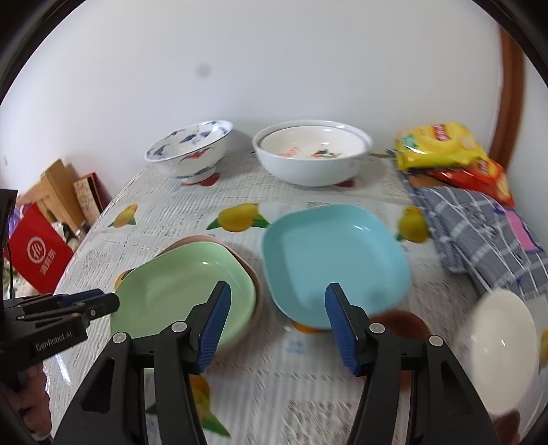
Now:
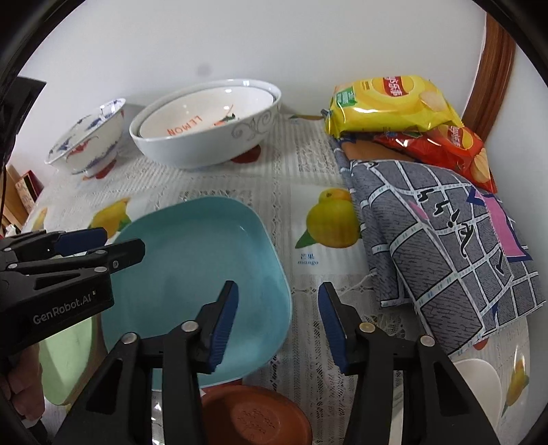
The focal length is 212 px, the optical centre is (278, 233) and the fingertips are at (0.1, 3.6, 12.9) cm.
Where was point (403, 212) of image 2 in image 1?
[457, 217]
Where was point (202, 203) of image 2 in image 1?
[335, 209]
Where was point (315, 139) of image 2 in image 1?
[388, 172]
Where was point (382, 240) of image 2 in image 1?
[447, 235]
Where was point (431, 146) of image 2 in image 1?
[467, 176]
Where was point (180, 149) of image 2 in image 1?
[303, 169]
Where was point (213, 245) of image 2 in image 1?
[347, 237]
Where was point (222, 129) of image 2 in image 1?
[340, 160]
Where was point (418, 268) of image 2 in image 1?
[469, 250]
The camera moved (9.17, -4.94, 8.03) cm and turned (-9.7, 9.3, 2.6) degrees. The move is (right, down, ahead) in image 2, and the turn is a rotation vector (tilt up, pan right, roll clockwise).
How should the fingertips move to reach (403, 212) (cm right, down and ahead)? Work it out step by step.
Match in image 1: (457, 217)
Lens distortion: too large to triangulate
Depth by eye: about 13.2 cm
Right of the camera: about 8.9 cm
Down from the camera: about -1.5 cm
Offset = (right, down, depth) - fingertips = (8.9, -1.5, 13.2) - (0.1, 3.6, 12.9) = (8.8, -5.1, 0.3) cm
Between the fingers? no
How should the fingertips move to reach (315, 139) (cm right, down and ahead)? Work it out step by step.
Match in image 1: (388, 172)
Lens distortion: too large to triangulate
Depth by eye: about 27.3 cm
Right of the camera: about 5.3 cm
Down from the camera: about -13.2 cm
Offset = (right, down, depth) - fingertips = (5.3, -13.2, 27.3) - (0.1, 3.6, 12.9) = (5.2, -16.8, 14.4) cm
Between the fingers? no
